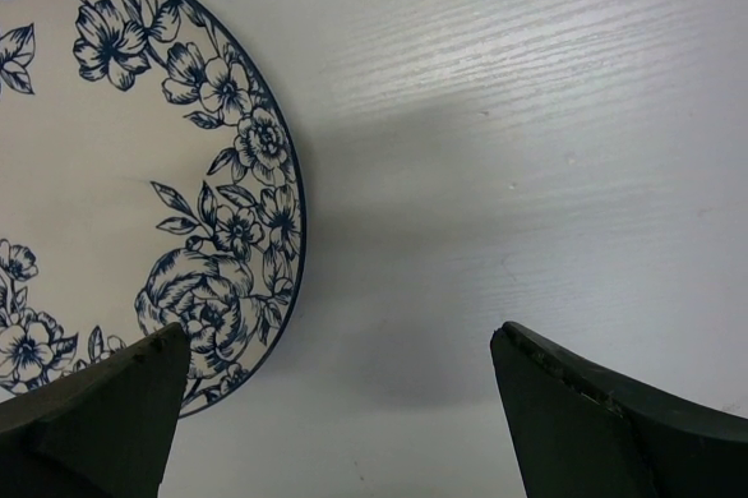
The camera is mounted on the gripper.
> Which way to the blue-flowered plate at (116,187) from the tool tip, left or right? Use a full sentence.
To line up with the blue-flowered plate at (116,187), the gripper must shift left.
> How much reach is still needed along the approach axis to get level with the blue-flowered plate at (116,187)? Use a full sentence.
The fingertips would draw level with the blue-flowered plate at (116,187) after a forward move of 9.7 cm.
